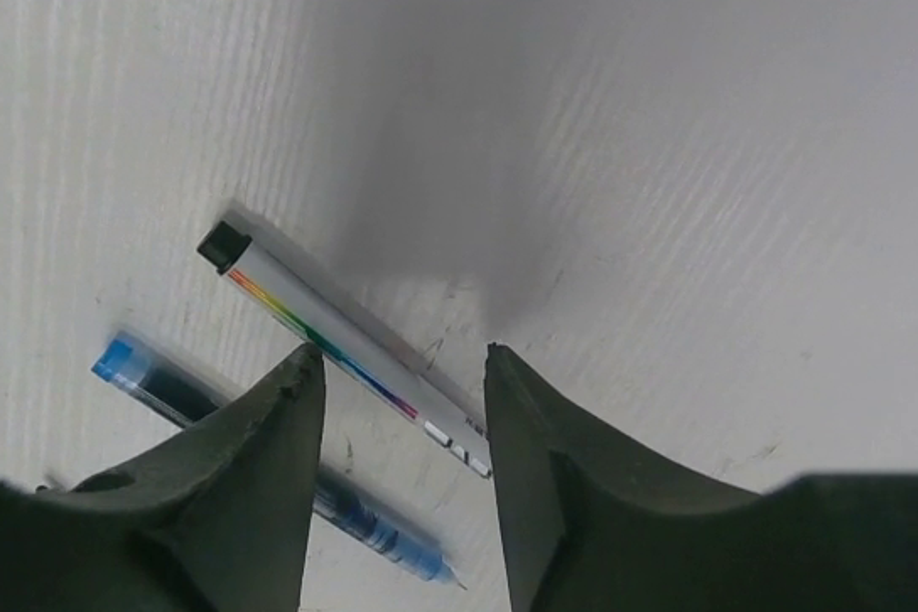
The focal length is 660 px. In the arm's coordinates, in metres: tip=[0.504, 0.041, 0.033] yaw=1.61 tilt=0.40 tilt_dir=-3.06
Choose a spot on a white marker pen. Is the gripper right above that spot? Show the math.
White marker pen: pixel (226, 246)
Spot straight below the gripper: (405, 329)
Offset right in the picture: about -0.039 m
Offset up in the picture: about 0.024 m
Picture right, in the arm's axes = (cos(yaw), sin(yaw)) = (cos(1.61), sin(1.61)) = (-0.039, 0.999)
Picture up, in the arm's axes = (-sin(yaw), cos(yaw)) = (-0.999, -0.039)
Move = offset right * picture right + offset up * picture up = -0.039 * (-0.039, 0.999) + 0.024 * (-0.999, -0.039) = (-0.022, -0.040) m
Target = tip + move = (0.504, 0.041) + (-0.022, -0.040) = (0.482, 0.001) m
Distance to move = sqrt((-0.022)^2 + (-0.040)^2) = 0.046 m
Lined up (within 0.02 m)? 0.046 >= 0.02, so no
